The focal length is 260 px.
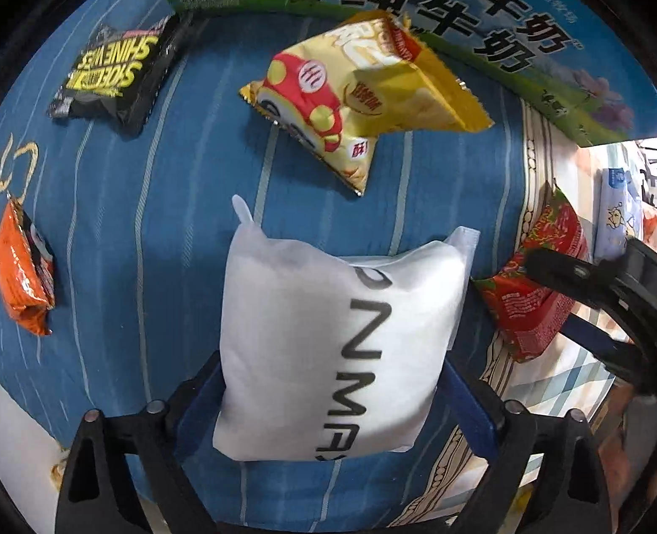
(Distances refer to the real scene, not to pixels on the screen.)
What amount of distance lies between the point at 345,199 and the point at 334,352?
0.066 meters

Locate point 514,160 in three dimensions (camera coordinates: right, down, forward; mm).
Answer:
(112, -66, 117)

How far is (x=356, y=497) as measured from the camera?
14.2 centimetres

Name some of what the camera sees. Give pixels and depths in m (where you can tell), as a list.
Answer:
- yellow snack bag (357,97)
- orange pack (22,270)
- cardboard box (521,46)
- black-and-yellow pack (116,76)
- red pack (538,287): 0.105 m
- white soft pack (331,346): 0.076 m

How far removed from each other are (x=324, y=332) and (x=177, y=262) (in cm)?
8.0

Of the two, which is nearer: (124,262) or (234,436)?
(234,436)

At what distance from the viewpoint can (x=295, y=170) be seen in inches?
4.25

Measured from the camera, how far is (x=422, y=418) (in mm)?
93

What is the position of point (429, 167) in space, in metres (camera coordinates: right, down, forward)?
(0.049, -0.049, 0.114)

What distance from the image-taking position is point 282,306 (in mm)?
75

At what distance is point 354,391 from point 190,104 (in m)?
0.147

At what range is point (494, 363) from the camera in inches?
5.38

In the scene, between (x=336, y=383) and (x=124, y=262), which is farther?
(x=124, y=262)

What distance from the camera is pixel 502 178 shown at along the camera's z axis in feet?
0.388

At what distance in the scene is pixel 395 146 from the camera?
0.363 ft

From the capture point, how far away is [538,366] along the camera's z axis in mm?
143

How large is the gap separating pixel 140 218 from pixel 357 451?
14.6cm

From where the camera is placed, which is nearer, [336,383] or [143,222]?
[336,383]
